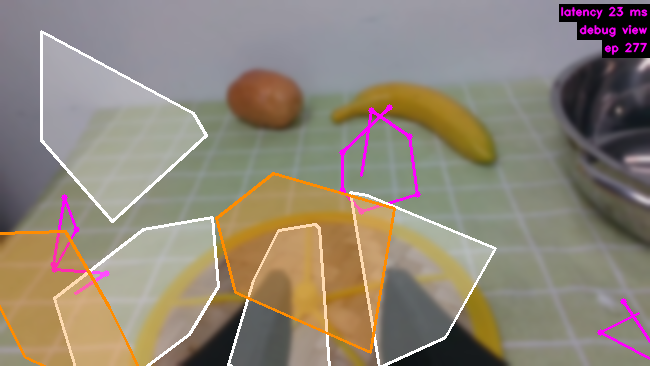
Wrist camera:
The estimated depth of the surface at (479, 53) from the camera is 18.5 in.
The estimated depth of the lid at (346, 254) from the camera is 12.0 in.
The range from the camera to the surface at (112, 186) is 15.9 in.
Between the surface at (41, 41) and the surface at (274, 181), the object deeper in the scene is the surface at (41, 41).
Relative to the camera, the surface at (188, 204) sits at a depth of 14.8 in.
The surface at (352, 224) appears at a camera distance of 13.0 in.
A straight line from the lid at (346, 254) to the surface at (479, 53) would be 11.2 in long.
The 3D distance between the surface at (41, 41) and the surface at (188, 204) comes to 9.8 in.
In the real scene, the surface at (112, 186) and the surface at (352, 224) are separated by 8.7 in, point to point.
